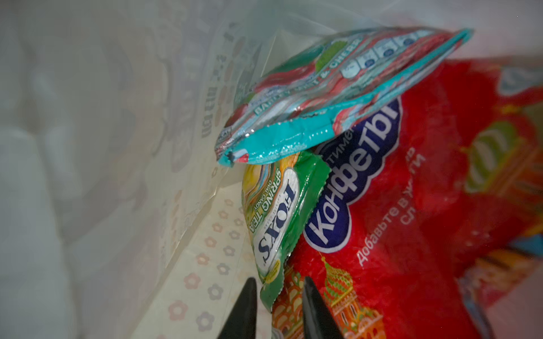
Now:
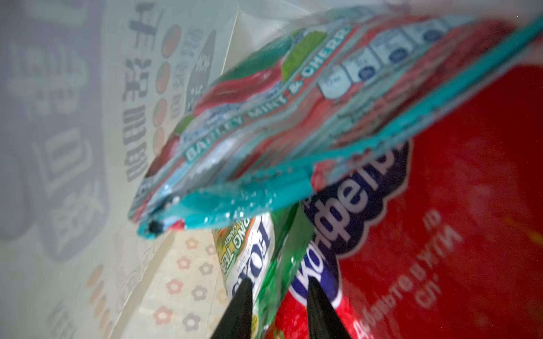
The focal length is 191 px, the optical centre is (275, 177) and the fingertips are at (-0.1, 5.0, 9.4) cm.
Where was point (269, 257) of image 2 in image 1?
[293, 207]
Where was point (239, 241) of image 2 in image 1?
[267, 206]
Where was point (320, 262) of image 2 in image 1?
[334, 213]
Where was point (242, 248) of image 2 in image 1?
[270, 210]
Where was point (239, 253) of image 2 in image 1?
[267, 214]
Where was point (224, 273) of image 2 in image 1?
[253, 232]
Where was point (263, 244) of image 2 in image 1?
[288, 200]
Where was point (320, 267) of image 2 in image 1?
[334, 217]
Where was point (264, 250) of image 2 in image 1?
[289, 204]
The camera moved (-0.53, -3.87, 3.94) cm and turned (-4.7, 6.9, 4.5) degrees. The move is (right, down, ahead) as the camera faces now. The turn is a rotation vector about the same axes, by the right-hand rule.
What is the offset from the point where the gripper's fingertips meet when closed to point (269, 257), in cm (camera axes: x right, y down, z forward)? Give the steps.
In image 1: (293, 207)
Lens distortion: small
With the camera's turn undone = (293, 207) rotated by (4.7, -6.9, -4.5) degrees = (272, 190)
Parallax in y = 190 − 257 = -67 px
Pixels from centre = 190 − 177 = 13 px
Depth = (focal length × move down − pixels from centre × move ahead) ÷ parallax = (191 × (-3.87) − 13 × 3.94) ÷ (-67) = (-739.17 − 51.22) ÷ (-67) = -790.39 ÷ (-67) = 11.8 cm
Right of the camera ≈ -0.4 cm
Down from the camera ≈ 4.6 cm
Offset = (right, down, depth) − fingertips = (-0.4, 4.6, 11.8) − (-0.1, 5.0, 9.4) = (-0.3, -0.4, 2.4) cm
Between the fingers? no
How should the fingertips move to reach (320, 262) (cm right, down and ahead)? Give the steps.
In image 1: (334, 213)
Lens distortion: small
With the camera's turn undone = (334, 213) rotated by (4.7, -6.9, -4.5) degrees = (311, 193)
Parallax in y = 193 − 262 = -69 px
Pixels from centre = 193 − 177 = 16 px
Depth = (focal length × move down − pixels from centre × move ahead) ÷ parallax = (191 × (-3.87) − 16 × 3.94) ÷ (-69) = (-739.17 − 63.04) ÷ (-69) = -802.21 ÷ (-69) = 11.6 cm
Right of the camera ≈ 2.7 cm
Down from the camera ≈ 4.8 cm
Offset = (right, down, depth) − fingertips = (2.7, 4.8, 11.6) − (-0.1, 5.0, 9.4) = (2.8, -0.2, 2.2) cm
Between the fingers? no
